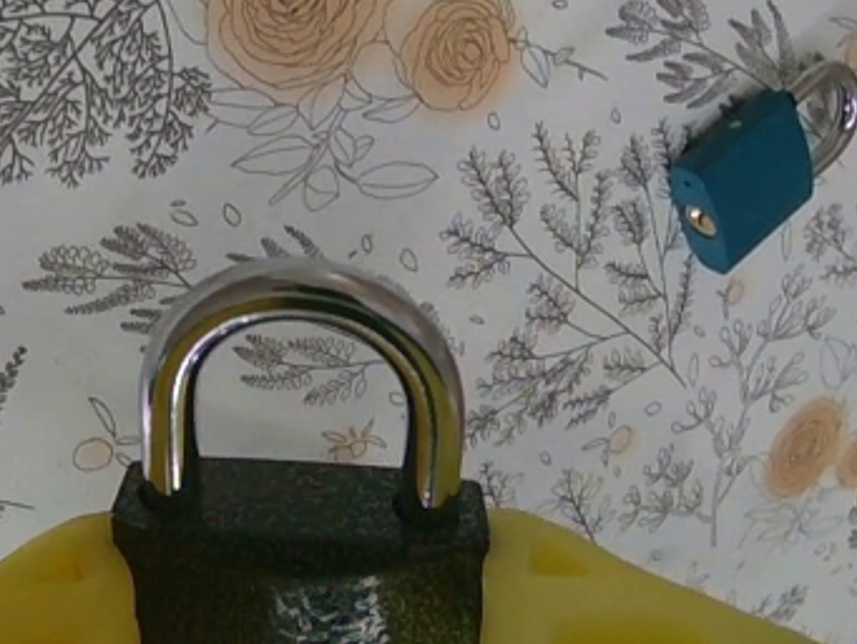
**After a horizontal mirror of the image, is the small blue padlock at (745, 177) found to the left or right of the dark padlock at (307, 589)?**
left

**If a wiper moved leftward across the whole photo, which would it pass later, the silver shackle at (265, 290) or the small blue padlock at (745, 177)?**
the silver shackle

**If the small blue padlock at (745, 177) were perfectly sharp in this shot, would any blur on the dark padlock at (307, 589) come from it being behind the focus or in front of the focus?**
in front of the focus

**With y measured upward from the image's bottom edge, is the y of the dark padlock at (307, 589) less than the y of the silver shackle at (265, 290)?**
yes

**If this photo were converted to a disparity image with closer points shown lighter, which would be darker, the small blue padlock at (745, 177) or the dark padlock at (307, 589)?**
the small blue padlock

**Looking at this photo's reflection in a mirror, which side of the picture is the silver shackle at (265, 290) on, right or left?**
right

